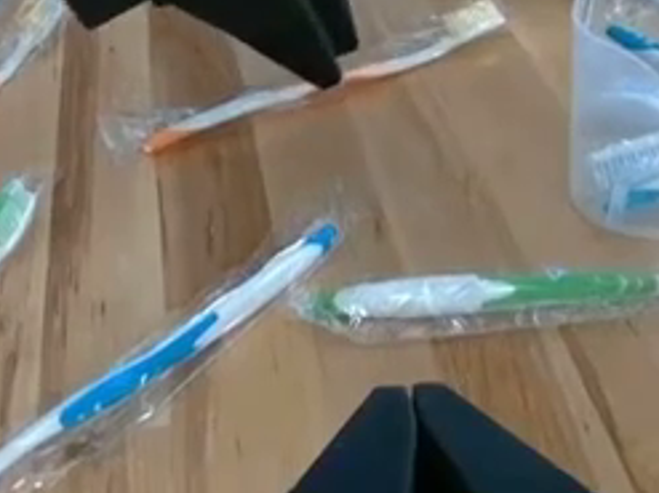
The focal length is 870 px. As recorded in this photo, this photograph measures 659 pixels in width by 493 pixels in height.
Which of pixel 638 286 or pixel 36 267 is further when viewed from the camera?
pixel 36 267

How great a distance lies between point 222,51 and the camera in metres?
0.434

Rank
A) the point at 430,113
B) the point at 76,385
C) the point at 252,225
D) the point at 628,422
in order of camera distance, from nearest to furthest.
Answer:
the point at 628,422 < the point at 76,385 < the point at 252,225 < the point at 430,113

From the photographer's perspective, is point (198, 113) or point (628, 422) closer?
point (628, 422)

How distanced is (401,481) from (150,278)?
259 mm

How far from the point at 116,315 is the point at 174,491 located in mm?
78

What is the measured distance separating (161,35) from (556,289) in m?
0.255

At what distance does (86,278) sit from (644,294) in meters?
0.201

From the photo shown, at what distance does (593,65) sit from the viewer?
1.156 feet

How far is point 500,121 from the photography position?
1.239 ft

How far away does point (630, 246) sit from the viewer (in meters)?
0.316

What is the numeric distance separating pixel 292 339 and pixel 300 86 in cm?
15.3

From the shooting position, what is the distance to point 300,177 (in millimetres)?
359

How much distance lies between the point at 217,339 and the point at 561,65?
0.704ft

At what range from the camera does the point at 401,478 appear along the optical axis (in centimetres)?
7.7

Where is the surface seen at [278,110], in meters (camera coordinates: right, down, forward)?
(-0.023, -0.061, 0.395)

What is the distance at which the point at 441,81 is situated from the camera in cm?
40.1

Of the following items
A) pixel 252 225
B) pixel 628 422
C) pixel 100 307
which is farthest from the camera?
pixel 252 225

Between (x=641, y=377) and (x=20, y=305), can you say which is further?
(x=20, y=305)

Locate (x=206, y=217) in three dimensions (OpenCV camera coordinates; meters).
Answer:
(-0.049, -0.012, 0.347)

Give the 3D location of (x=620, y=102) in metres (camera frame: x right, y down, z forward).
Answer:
(0.116, -0.058, 0.347)

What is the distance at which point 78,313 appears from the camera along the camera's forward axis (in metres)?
0.315

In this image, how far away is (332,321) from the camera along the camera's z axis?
301mm
